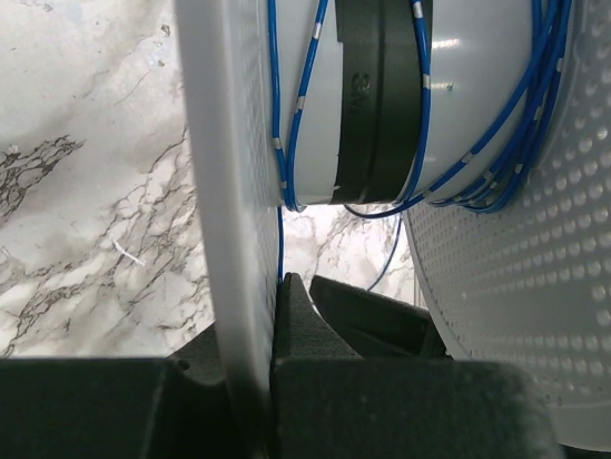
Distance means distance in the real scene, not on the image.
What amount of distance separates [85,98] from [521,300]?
27.4 cm

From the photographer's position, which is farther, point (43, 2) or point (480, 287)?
point (43, 2)

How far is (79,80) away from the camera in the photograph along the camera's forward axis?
0.885 ft

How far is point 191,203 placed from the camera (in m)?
0.322

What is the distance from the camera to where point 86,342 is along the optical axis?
10.78 inches

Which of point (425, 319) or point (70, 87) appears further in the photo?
point (70, 87)

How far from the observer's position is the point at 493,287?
11.4 centimetres

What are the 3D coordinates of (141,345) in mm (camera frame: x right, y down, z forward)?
(-113, 80, 297)

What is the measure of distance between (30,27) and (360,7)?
0.824 feet

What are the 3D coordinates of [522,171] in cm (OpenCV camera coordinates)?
(4.8, -1.3, 9.8)

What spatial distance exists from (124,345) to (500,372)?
29.8cm

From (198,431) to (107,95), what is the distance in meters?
0.283

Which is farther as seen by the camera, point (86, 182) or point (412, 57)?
point (86, 182)

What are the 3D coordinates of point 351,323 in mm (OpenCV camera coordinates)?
(27, 55, 257)

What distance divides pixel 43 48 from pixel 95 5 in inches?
1.81

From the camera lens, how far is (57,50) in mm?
261

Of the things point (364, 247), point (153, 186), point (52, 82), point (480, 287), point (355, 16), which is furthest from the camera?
point (364, 247)

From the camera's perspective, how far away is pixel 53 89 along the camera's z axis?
0.260 metres

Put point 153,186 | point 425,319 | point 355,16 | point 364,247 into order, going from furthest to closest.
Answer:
point 364,247 → point 153,186 → point 425,319 → point 355,16

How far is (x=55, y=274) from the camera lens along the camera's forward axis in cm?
26.2

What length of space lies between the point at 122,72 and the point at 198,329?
0.618 ft

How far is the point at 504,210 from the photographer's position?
108mm

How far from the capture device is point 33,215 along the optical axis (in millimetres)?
254
